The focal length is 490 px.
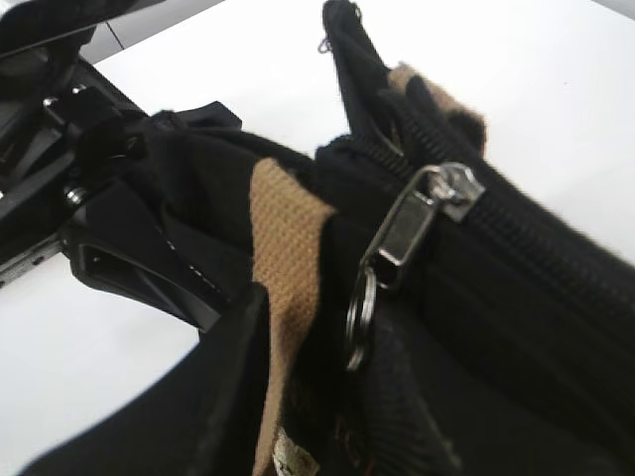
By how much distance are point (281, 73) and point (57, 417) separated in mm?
330

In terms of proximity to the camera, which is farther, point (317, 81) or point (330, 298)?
point (317, 81)

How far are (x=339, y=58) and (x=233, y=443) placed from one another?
3.22 inches

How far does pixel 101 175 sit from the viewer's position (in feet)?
0.607

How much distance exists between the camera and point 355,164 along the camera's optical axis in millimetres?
98

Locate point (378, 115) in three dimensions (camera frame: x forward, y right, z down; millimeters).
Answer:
(104, 13, -22)

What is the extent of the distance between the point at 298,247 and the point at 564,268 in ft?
0.175

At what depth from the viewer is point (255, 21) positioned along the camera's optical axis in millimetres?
528

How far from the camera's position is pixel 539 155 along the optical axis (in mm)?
319

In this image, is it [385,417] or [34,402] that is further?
[34,402]

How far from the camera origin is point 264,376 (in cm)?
11.1

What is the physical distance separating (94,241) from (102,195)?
17 mm

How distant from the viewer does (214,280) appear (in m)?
0.166

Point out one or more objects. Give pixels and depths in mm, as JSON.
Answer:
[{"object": "tan strap", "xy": [288, 257], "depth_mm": 111}, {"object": "zipper", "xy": [536, 248], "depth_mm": 79}]

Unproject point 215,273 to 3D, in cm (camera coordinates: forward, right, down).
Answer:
(16.0, -3.4, 1.7)

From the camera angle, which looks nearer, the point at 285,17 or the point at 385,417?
the point at 385,417

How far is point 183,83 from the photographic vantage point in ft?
1.637

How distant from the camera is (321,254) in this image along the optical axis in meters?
0.106
